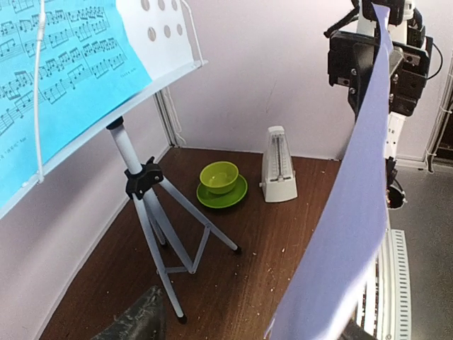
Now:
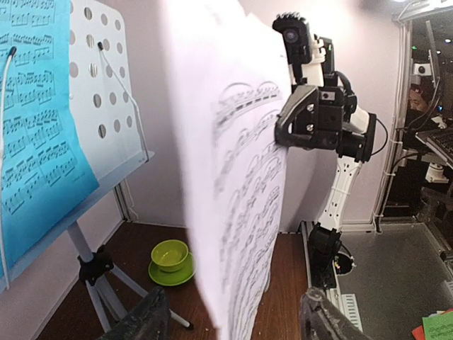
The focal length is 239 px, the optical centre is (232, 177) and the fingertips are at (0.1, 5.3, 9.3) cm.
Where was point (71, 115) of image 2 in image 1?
[118, 13]
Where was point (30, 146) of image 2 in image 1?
[73, 39]
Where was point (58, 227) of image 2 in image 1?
[104, 119]
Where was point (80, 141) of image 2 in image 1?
[129, 38]
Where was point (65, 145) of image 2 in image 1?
[113, 41]
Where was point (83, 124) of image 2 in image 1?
[131, 23]
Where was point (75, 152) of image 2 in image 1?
[124, 48]
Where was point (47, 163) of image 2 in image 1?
[93, 56]
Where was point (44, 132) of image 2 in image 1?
[89, 27]
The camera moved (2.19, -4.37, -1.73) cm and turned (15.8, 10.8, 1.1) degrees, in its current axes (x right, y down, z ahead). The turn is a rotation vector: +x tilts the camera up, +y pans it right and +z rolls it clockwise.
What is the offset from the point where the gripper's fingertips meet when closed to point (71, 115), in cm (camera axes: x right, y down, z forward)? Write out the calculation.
In image 1: (118, 13)
Lens distortion: too large to triangulate
Depth: about 21.5 cm
Right of the camera: about -17.8 cm
Down from the camera: about -6.8 cm
From the fingertips = (right, down, depth) - fingertips = (-17.8, -6.8, 21.5) - (0.1, 5.3, 9.3) = (-17.9, -12.1, 12.2) cm
Between the fingers? no
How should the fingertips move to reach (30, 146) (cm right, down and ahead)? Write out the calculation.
In image 1: (73, 39)
Lens distortion: too large to triangulate
Depth: about 15.9 cm
Right of the camera: about -18.2 cm
Down from the camera: about -2.7 cm
From the fingertips = (right, down, depth) - fingertips = (-18.2, -2.7, 15.9) - (0.1, 5.3, 9.3) = (-18.3, -8.0, 6.6) cm
Between the fingers? no
